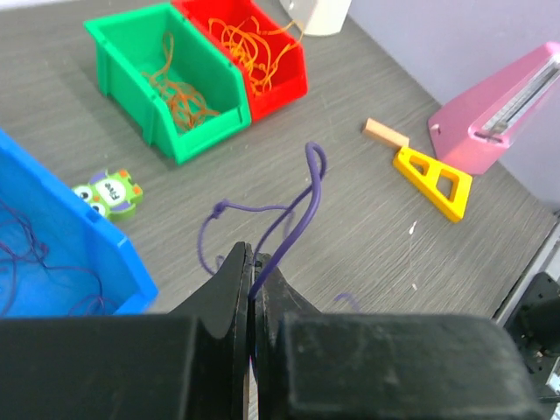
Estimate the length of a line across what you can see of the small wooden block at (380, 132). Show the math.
Real size: about 7.3 cm
Edges: (366, 125), (407, 146)
Size in the image = sqrt((407 - 366)^2 + (146 - 125)^2) = 46 px
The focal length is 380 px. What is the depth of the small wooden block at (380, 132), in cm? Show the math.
Distance = focal length * real size / size in the image = 380 * 7.3 / 46 = 60.3 cm
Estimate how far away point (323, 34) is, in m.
0.69
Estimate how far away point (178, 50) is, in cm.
49.9
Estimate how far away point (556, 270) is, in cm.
57.4
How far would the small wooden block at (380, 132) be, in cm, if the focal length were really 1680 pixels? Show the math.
Distance = focal length * real size / size in the image = 1680 * 7.3 / 46 = 266.6 cm
